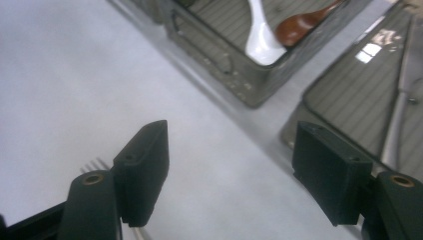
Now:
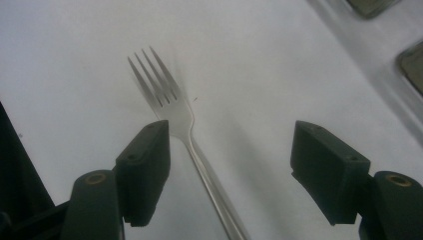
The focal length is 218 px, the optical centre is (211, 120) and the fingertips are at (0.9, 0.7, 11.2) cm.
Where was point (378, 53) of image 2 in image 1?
[267, 130]
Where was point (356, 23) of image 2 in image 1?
[247, 112]
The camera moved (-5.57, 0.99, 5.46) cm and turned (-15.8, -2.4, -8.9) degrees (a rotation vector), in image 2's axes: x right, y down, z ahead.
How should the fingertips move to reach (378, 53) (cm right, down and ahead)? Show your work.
Match in image 1: (267, 130)
Lens distortion: small
Corrected for the turn = (267, 130) rotated by (15.8, 2.4, 8.9) degrees = (281, 79)
Parallax in x = 281 - 378 = -97 px
Pixels from centre = 281 - 211 = 70 px
Depth = (focal length · move right - pixels from centre · move ahead) / parallax = (218 · (-5.57) - 70 · 5.46) / (-97) = (-1214.26 - 382.2) / (-97) = -1596.46 / (-97) = 16.5 cm
Right of the camera ≈ 12.9 cm
Down from the camera ≈ -5.1 cm
From the fingertips = (right, down, depth) - fingertips = (12.9, -5.1, 16.5) - (0.9, 0.7, 11.2) = (12.0, -5.8, 5.3) cm
Between the fingers? no
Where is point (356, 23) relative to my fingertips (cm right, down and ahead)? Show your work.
Match in image 1: (247, 112)
Lens distortion: small
Corrected for the turn = (247, 112) rotated by (15.8, 2.4, 8.9) degrees = (264, 56)
Parallax in x = 264 - 356 = -92 px
Pixels from centre = 264 - 211 = 53 px
Depth = (focal length · move right - pixels from centre · move ahead) / parallax = (218 · (-5.57) - 53 · 5.46) / (-92) = (-1214.26 - 289.38) / (-92) = -1503.64 / (-92) = 16.3 cm
Right of the camera ≈ 11.0 cm
Down from the camera ≈ -7.3 cm
From the fingertips = (right, down, depth) - fingertips = (11.0, -7.3, 16.3) - (0.9, 0.7, 11.2) = (10.1, -8.0, 5.1) cm
Between the fingers? no
